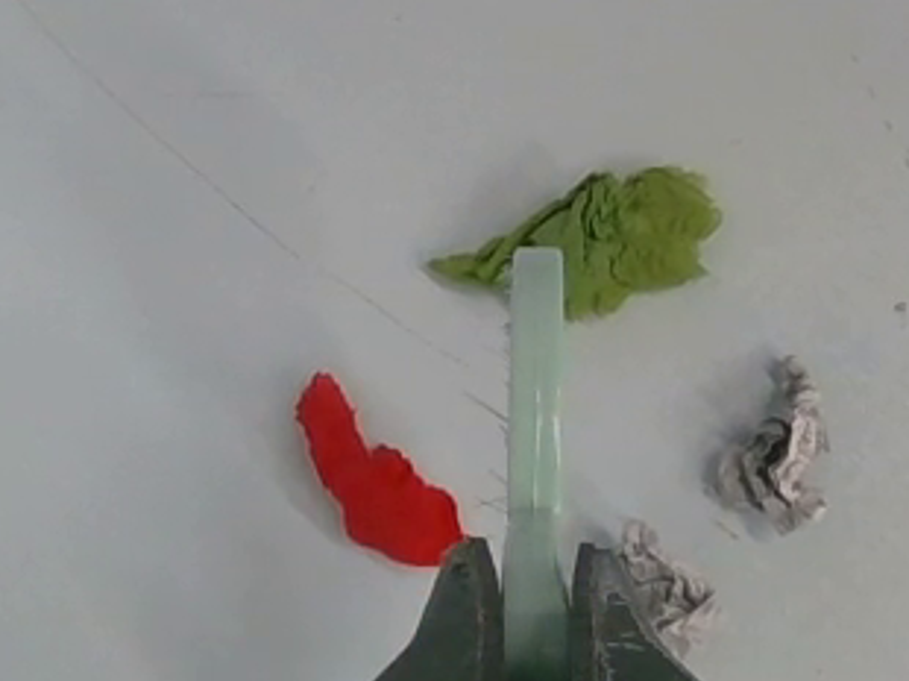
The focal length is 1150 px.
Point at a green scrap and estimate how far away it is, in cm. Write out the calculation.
Position in the image: (631, 233)
Endpoints: (558, 200), (603, 311)
Size in the image = √((603 − 558)² + (311 − 200)²) = 120 px
True size ≈ 4.2 cm
Depth = focal length × true size / size in the image = 1150 × 4.2 / 120 = 40.2 cm
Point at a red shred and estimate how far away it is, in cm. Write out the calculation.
Position in the image: (397, 518)
Endpoints: (340, 504), (397, 449)
Size in the image = √((397 − 340)² + (504 − 449)²) = 79 px
True size ≈ 2.7 cm
Depth = focal length × true size / size in the image = 1150 × 2.7 / 79 = 39.3 cm
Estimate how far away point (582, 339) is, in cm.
41.6
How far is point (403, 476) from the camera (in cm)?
40.3
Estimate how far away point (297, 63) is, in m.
0.43
